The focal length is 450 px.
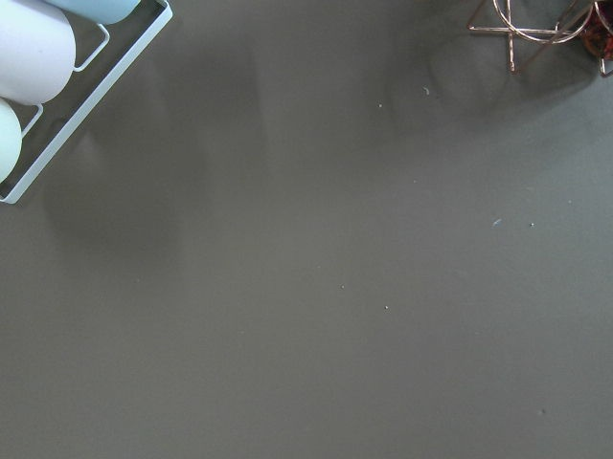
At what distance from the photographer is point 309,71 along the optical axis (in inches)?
16.15

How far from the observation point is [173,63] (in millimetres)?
406

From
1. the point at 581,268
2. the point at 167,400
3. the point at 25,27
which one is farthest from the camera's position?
the point at 581,268

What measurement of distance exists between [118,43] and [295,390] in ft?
1.139

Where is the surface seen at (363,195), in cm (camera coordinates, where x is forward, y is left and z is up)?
(40.0, -5.1, 3.3)

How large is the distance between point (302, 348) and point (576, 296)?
0.249 m

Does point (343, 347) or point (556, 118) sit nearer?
point (343, 347)

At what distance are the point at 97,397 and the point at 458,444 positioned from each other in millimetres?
308

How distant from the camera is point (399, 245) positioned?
397 mm

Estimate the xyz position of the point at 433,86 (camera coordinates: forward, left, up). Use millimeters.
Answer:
(413, -117, 135)

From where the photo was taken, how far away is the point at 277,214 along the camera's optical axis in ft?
1.296

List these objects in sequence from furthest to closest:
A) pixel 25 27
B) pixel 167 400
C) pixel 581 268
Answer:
pixel 581 268 → pixel 167 400 → pixel 25 27

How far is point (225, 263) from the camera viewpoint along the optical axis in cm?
38.9

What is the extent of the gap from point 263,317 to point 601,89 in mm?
381

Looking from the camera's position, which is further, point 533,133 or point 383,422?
point 533,133

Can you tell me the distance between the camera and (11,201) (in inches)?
15.00

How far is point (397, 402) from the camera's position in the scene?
1.253ft

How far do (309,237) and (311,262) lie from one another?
0.87 inches

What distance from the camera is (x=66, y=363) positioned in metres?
0.374

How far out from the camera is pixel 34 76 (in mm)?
295

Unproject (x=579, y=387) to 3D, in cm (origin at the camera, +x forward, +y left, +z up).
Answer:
(39.0, -24.0, -13.7)

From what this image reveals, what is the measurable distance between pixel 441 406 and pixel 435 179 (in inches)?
7.86

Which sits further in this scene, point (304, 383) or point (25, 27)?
point (304, 383)
